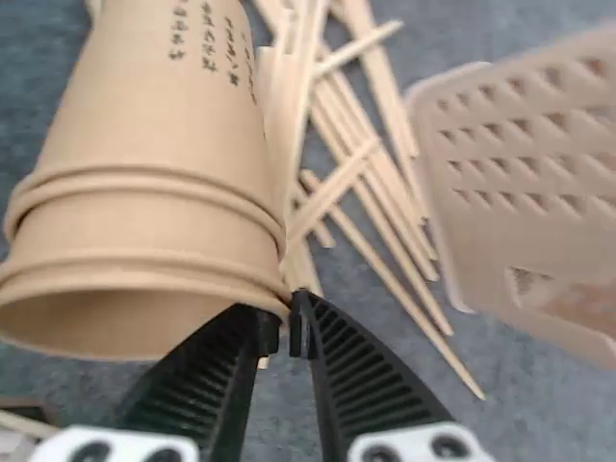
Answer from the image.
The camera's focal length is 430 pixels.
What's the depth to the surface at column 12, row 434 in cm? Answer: About 18.2 centimeters
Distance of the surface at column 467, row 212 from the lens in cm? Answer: About 22.6 centimeters
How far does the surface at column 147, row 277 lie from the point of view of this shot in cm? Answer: About 9.0 centimeters
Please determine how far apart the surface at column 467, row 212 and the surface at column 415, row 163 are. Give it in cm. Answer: About 4.0 centimeters
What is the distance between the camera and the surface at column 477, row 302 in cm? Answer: About 25.4 centimeters
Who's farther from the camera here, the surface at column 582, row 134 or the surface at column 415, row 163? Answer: The surface at column 415, row 163
